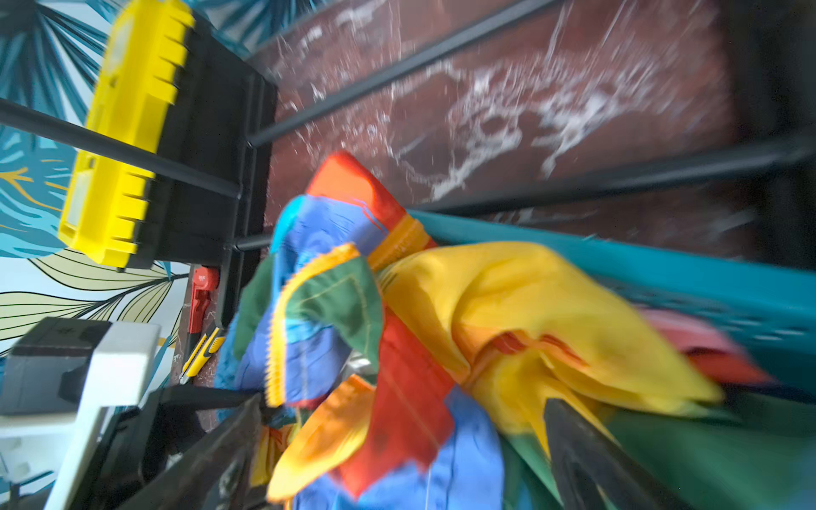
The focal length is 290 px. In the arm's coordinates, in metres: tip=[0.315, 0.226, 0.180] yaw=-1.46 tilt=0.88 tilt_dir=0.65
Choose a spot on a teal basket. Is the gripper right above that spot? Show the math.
Teal basket: at (640, 260)
Spot straight below the gripper: (430, 402)
Gap right in the image ≈ 0.077 m
Gap up in the image ≈ 0.052 m
Image right, in the arm's axes = (cos(yaw), sin(yaw)) = (cos(-1.46), sin(-1.46)) = (0.111, -0.994)
Image up, in the arm's axes = (-sin(yaw), cos(yaw)) = (0.994, 0.111)
Move = gap right · image right + gap up · image up = 0.077 · (0.111, -0.994) + 0.052 · (0.994, 0.111) = (0.060, -0.071) m
New position = tip + move = (0.315, 0.226) + (0.060, -0.071) = (0.375, 0.155) m
Distance to move = √(0.060² + (-0.071)²) = 0.093 m
Lined up (within 0.02 m)? 0.093 ≥ 0.02, so no
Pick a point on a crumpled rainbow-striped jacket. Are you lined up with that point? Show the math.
Crumpled rainbow-striped jacket: at (508, 309)
Spot straight below the gripper: (430, 402)
Gap right in the image ≈ 0.030 m
Gap up in the image ≈ 0.034 m
Image right, in the arm's axes = (cos(yaw), sin(yaw)) = (cos(-1.46), sin(-1.46)) = (0.111, -0.994)
Image up, in the arm's axes = (-sin(yaw), cos(yaw)) = (0.994, 0.111)
Move = gap right · image right + gap up · image up = 0.030 · (0.111, -0.994) + 0.034 · (0.994, 0.111) = (0.037, -0.026) m
New position = tip + move = (0.315, 0.226) + (0.037, -0.026) = (0.352, 0.200) m
Distance to move = √(0.037² + (-0.026)²) = 0.045 m
Lined up (within 0.02 m)? 0.045 ≥ 0.02, so no
